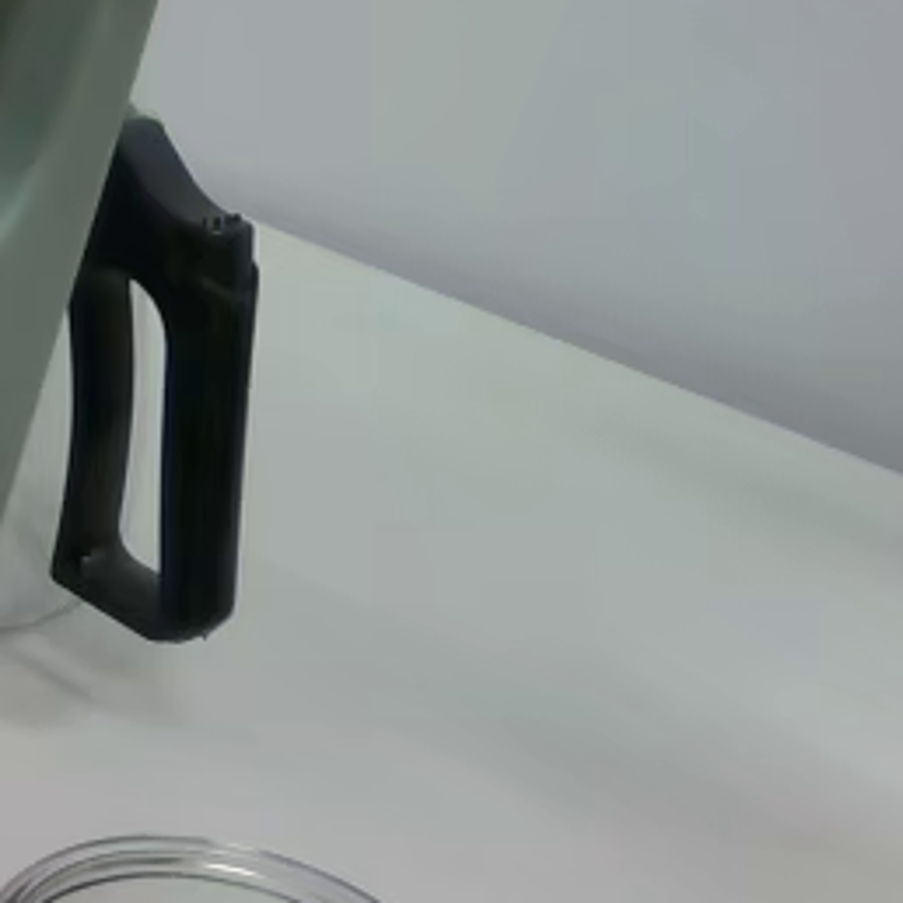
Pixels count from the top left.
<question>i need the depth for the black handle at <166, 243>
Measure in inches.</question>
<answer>around 17.1 inches</answer>
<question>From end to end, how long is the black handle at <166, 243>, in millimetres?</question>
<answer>around 104 millimetres</answer>
